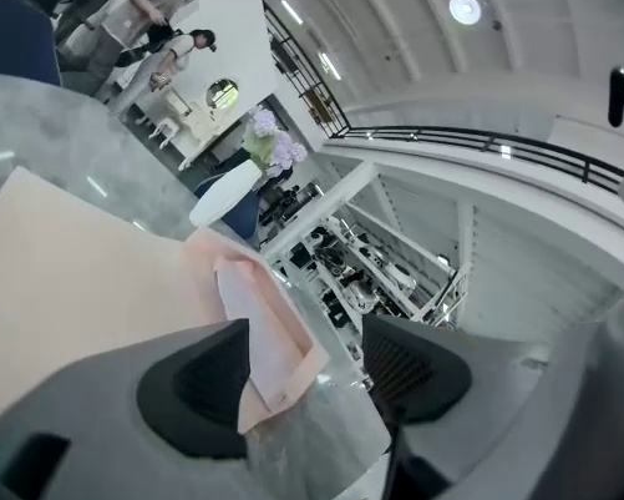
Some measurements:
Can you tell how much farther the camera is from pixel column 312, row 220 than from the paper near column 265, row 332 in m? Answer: 2.4m.
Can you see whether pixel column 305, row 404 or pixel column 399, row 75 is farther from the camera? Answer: Pixel column 399, row 75.
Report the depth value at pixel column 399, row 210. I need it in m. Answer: 3.7m.
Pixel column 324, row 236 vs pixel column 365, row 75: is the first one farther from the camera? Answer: No.
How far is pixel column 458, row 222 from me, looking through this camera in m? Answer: 2.1m.
